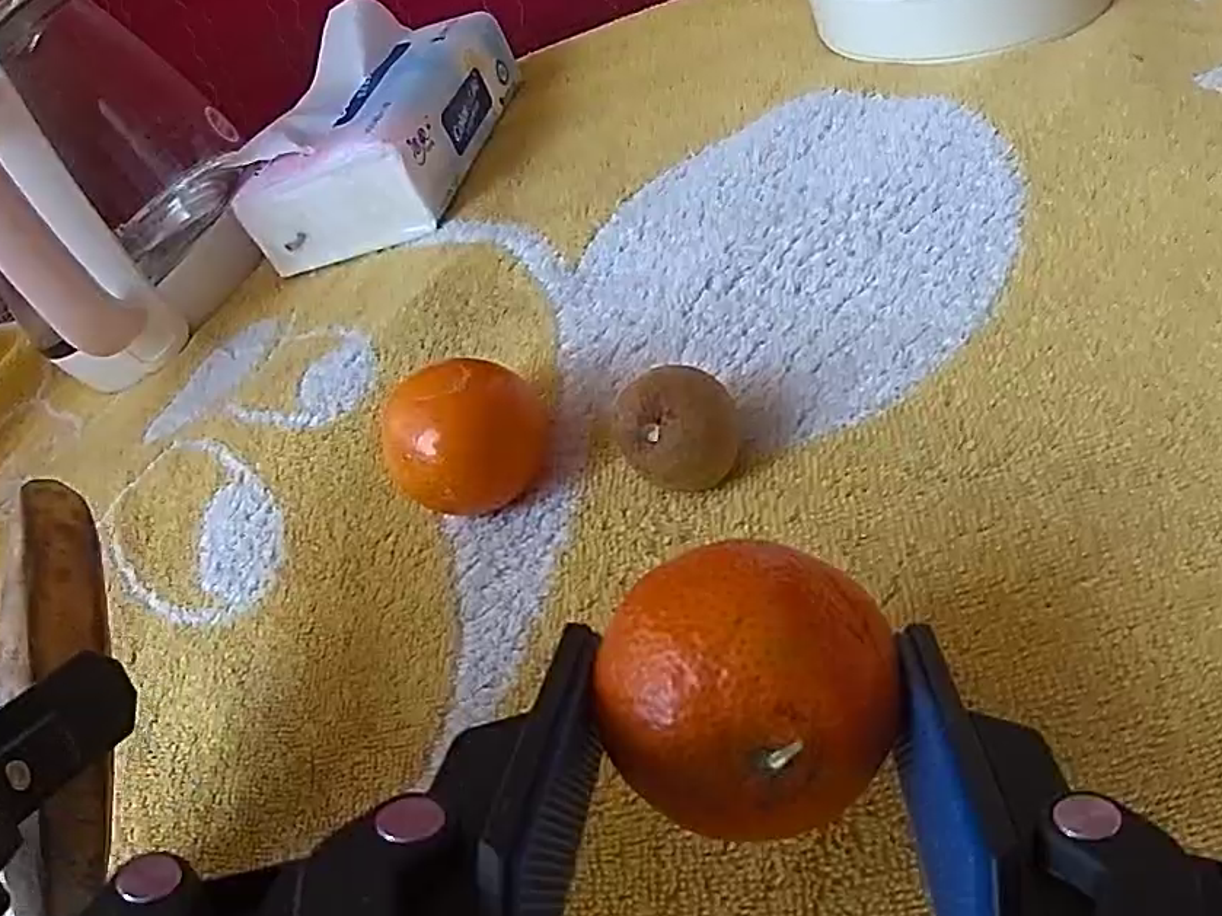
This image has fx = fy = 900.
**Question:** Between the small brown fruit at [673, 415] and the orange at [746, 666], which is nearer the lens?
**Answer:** The orange is closer to the camera.

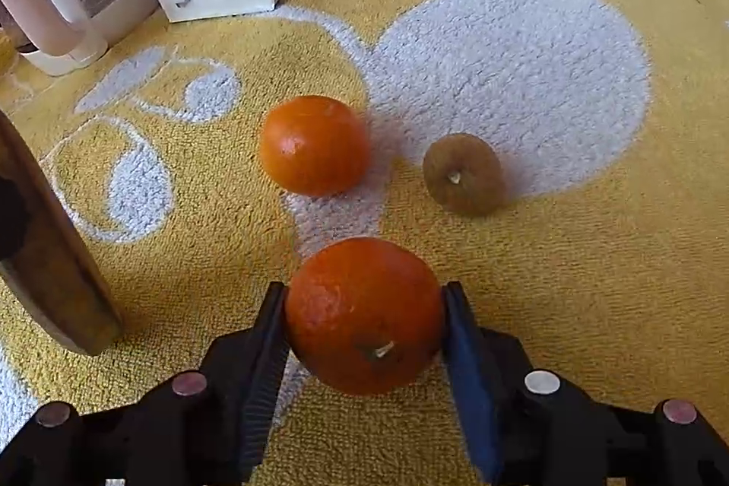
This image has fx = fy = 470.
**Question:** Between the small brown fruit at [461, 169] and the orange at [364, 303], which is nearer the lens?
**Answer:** The orange is closer to the camera.

